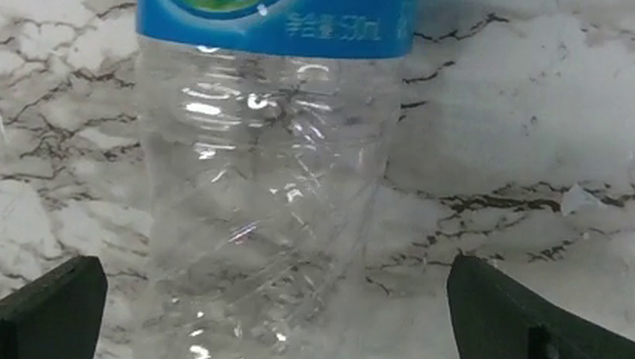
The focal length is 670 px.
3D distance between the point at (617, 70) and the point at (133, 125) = 0.143 m
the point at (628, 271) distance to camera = 0.177 m
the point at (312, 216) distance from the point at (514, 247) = 0.059 m
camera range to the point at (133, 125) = 0.217 m
